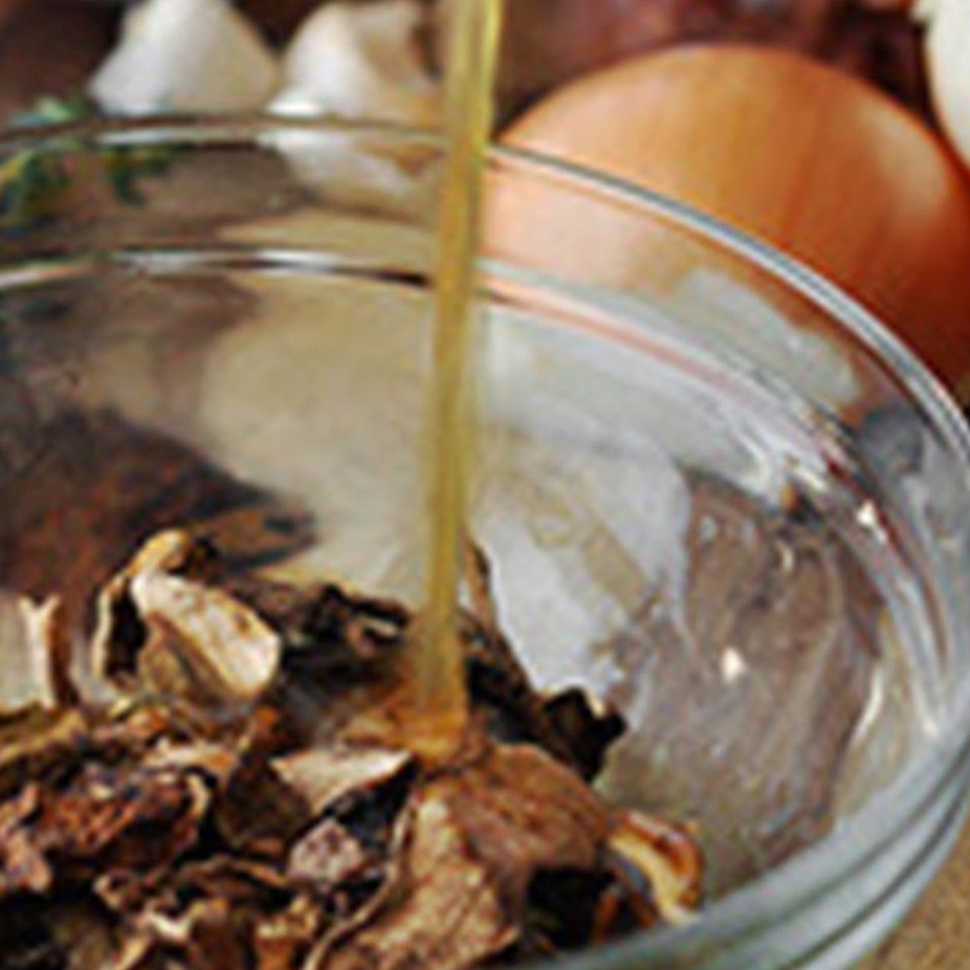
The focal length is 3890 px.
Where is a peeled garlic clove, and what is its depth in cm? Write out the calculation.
Position in the image: (359, 88)
Endpoints: (356, 2), (365, 207)
Size in pixels = √((365 - 356)² + (207 - 2)²) = 205 px
Physical size ≈ 2.6 cm
Depth = focal length × physical size / size in pixels = 3890 × 2.6 / 205 = 49.3 cm
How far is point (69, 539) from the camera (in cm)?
40.1
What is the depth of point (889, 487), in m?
0.36
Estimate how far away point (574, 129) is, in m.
0.45
